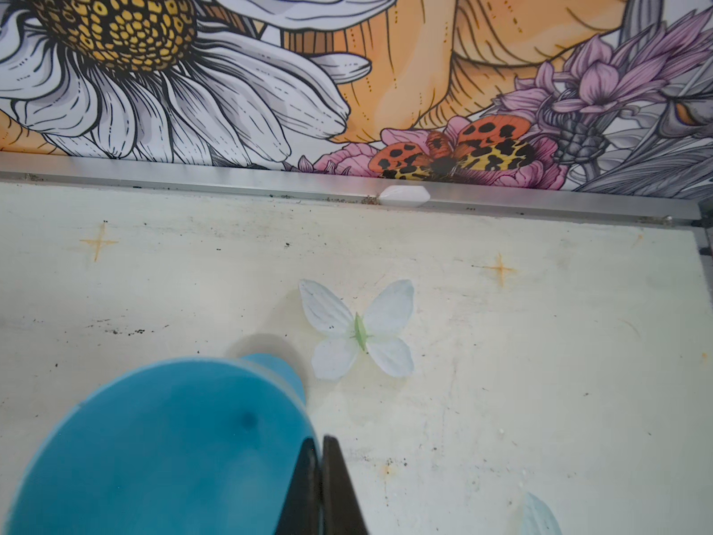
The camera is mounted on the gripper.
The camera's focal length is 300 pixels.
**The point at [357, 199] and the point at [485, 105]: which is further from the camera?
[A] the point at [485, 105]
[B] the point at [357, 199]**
B

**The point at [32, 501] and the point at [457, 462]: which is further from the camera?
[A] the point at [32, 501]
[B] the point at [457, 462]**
B

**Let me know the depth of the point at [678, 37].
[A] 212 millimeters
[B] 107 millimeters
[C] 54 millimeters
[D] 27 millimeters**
A

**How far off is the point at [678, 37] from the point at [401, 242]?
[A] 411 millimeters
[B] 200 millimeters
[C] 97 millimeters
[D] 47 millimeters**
B

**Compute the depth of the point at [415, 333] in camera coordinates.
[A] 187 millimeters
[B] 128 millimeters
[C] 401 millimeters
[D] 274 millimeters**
D

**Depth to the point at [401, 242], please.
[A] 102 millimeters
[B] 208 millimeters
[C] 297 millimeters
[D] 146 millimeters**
C

